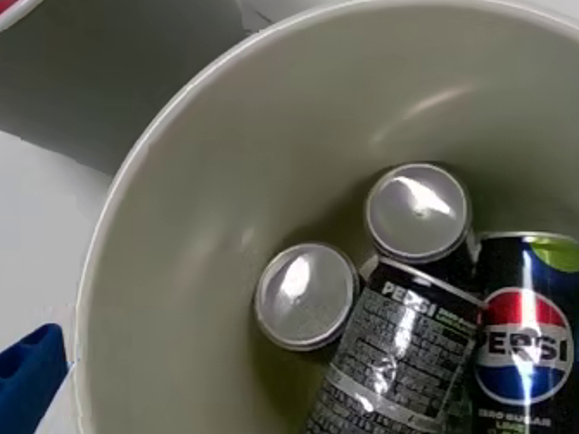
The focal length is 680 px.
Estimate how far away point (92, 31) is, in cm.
32.2
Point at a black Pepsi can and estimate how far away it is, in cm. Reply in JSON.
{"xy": [384, 402], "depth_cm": 26.3}
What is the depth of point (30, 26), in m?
0.29
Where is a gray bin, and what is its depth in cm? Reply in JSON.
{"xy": [68, 18], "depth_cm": 30.5}
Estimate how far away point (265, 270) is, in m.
0.32
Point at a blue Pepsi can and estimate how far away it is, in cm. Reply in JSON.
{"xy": [531, 384], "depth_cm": 27.5}
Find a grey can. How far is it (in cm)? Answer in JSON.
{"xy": [306, 294], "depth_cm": 31.6}
